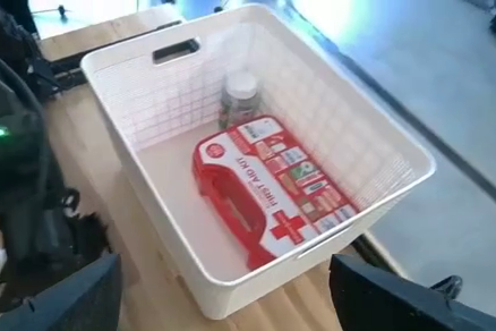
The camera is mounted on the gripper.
Query: Tool tip moves 7.3 inches along its heading. Still short of the white basket at x=360, y=125 afterwards?
Result: yes
Query: Estimate the straight-line distance from the gripper tips to the red first-aid case at x=274, y=194. (Unit: inches) Just the number.
Result: 17.4
Query: Exercise: find the lateral displacement from the fingertips to the white basket at x=360, y=125. (Unit: inches) Just the number. Use signs: + is left.
Result: -8.0
